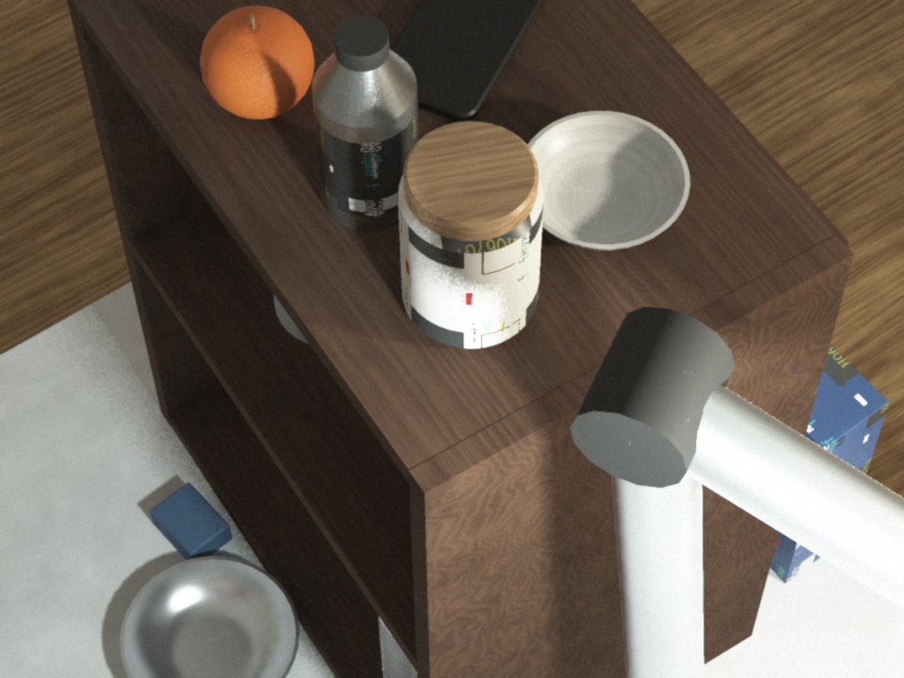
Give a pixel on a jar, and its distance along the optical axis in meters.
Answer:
(470,234), 1.131 meters

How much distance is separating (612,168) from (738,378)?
14.9cm

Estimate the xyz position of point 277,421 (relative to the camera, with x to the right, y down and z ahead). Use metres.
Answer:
(-0.123, 0.058, 1.497)

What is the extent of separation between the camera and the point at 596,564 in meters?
1.40

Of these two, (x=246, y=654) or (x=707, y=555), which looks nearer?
(x=707, y=555)

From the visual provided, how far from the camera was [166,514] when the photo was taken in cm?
173.5

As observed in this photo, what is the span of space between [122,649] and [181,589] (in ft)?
0.24

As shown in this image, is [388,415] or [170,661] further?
[170,661]

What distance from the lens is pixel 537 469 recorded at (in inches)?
48.61

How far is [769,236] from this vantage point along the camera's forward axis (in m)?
1.27

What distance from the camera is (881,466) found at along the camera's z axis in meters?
2.50

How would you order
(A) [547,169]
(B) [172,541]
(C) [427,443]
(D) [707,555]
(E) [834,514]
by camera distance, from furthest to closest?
(B) [172,541] → (D) [707,555] → (A) [547,169] → (C) [427,443] → (E) [834,514]

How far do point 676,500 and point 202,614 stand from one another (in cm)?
72.1

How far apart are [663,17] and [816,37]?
20.6 centimetres

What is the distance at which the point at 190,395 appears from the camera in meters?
1.79

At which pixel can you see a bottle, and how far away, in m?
(363, 125), 1.188 m

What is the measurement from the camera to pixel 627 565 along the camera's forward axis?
1.14 meters

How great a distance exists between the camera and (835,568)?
1.74 meters

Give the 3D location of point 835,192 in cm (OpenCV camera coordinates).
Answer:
(48.8, -18.6, 271.3)
